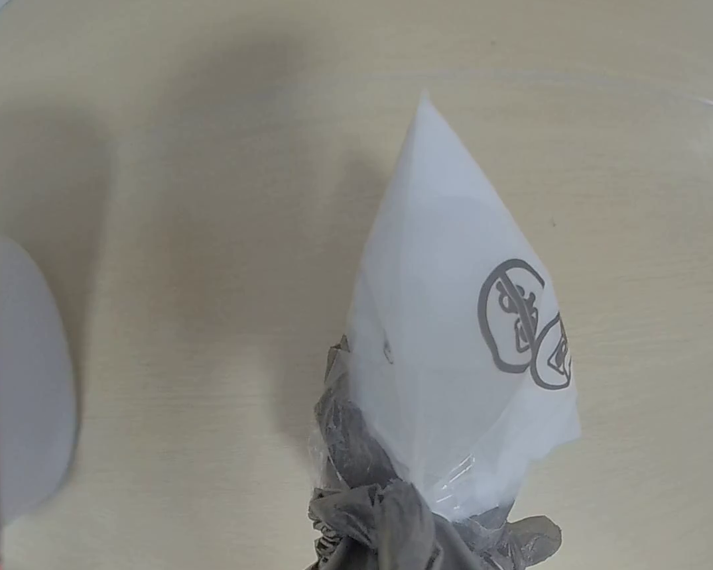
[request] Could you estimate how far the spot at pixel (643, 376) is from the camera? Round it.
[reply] 15cm
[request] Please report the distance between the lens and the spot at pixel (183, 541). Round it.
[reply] 16cm
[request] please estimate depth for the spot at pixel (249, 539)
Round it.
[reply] 15cm
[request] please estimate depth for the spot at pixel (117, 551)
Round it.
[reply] 16cm
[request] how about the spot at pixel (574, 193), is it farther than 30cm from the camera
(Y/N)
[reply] N
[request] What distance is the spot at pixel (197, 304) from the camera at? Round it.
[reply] 16cm
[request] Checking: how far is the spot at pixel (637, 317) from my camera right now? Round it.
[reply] 15cm
